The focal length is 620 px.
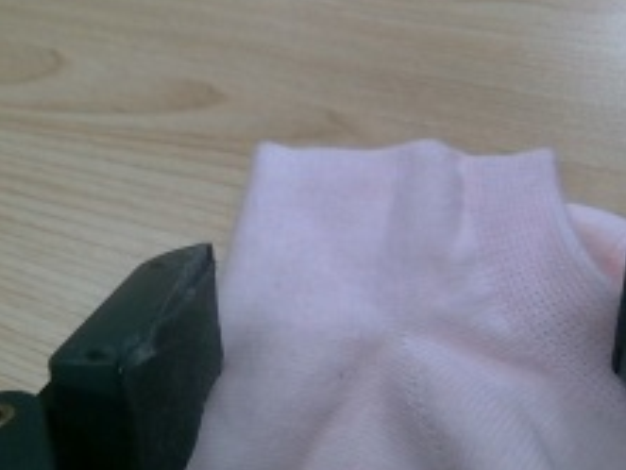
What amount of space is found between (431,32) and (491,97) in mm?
27

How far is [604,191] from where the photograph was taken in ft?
0.43

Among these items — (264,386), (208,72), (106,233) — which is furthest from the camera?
(208,72)

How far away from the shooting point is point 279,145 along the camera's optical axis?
0.14 meters

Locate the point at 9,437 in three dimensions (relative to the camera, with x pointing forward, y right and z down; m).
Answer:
(0.064, -0.030, 0.020)

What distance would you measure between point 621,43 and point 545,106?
2.9 centimetres

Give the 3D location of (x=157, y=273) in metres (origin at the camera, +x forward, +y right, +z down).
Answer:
(0.089, -0.022, 0.005)

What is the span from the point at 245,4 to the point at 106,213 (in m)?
0.07

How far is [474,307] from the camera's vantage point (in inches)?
3.87

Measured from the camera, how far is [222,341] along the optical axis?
107mm

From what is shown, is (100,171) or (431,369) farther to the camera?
(100,171)

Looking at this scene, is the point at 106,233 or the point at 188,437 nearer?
the point at 188,437

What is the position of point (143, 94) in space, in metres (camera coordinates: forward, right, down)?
(0.170, -0.045, -0.037)

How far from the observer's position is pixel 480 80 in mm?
153

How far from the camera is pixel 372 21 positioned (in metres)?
0.17

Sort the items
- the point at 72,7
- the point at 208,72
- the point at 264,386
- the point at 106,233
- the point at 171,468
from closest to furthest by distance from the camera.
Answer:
the point at 171,468
the point at 264,386
the point at 106,233
the point at 208,72
the point at 72,7

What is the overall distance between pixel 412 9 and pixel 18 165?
0.366 feet

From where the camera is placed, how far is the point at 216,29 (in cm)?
17.8

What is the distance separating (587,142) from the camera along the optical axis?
0.14 meters

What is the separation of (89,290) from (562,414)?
0.339 feet

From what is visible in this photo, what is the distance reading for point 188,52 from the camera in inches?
6.91

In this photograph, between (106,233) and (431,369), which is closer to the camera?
(431,369)

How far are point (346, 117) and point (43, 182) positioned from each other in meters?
0.08
